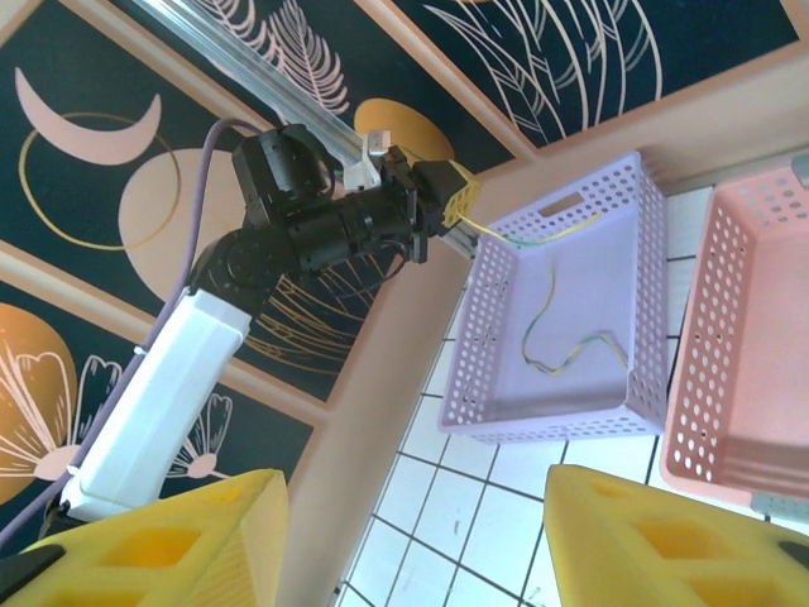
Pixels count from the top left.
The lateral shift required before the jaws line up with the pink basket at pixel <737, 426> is twenty-nine centimetres to the right.
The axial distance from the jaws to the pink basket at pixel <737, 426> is twenty-seven centimetres.
